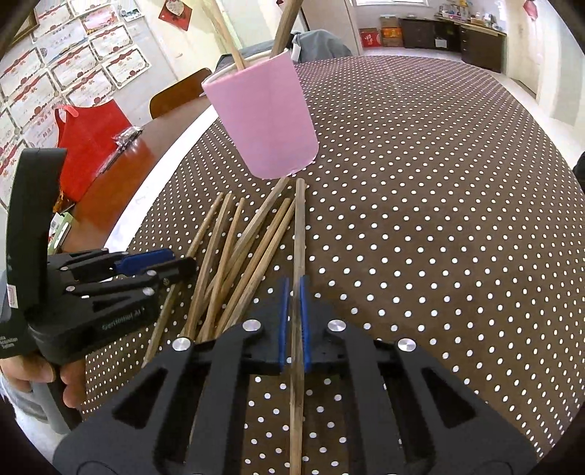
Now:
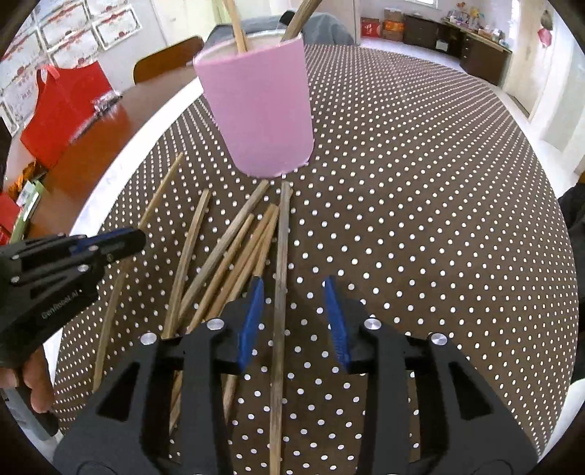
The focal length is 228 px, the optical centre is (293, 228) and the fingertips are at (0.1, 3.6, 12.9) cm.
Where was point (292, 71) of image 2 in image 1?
[285, 79]
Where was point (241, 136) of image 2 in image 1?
[250, 142]
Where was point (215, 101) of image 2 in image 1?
[225, 117]
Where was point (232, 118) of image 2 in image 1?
[240, 127]
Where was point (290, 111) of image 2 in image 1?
[287, 114]
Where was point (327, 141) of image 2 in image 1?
[331, 141]
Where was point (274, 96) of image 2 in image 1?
[271, 103]
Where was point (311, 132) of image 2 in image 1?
[314, 134]
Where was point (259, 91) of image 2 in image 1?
[258, 100]
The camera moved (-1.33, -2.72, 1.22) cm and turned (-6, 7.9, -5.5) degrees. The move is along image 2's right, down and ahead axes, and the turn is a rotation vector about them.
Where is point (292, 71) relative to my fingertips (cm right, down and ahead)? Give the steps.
In image 1: (285, 79)
Lens distortion: large, but it has little effect on this depth
Without the rotation = (285, 79) rotated by (6, -7.9, 5.5) degrees = (268, 39)
Parallax in y = 39 - 71 = -32 px
Pixels from centre = 39 - 228 = -189 px
Depth = (focal length * move down - pixels from centre * move ahead) / parallax = (228 * (-2.72) - (-189) * 1.22) / (-32) = (-620.16 - (-230.58)) / (-32) = -389.58 / (-32) = 12.2 cm
Right of the camera: about 0.0 cm
Down from the camera: about -10.2 cm
Offset = (right, down, depth) - fingertips = (0.0, -10.2, 12.2) - (0.1, 3.6, 12.9) = (-0.1, -13.8, -0.7) cm
Between the fingers? no
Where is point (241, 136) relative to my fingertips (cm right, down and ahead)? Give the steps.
In image 1: (250, 142)
Lens distortion: small
Without the rotation = (250, 142) rotated by (6, -7.9, 5.5) degrees = (224, 104)
Parallax in y = 104 - 136 = -32 px
Pixels from centre = 104 - 228 = -124 px
Depth = (focal length * move down - pixels from centre * move ahead) / parallax = (228 * (-2.72) - (-124) * 1.22) / (-32) = (-620.16 - (-151.28)) / (-32) = -468.88 / (-32) = 14.7 cm
Right of the camera: about -3.6 cm
Down from the camera: about -6.4 cm
Offset = (right, down, depth) - fingertips = (-3.6, -6.4, 14.7) - (0.1, 3.6, 12.9) = (-3.7, -10.0, 1.8) cm
Between the fingers? no
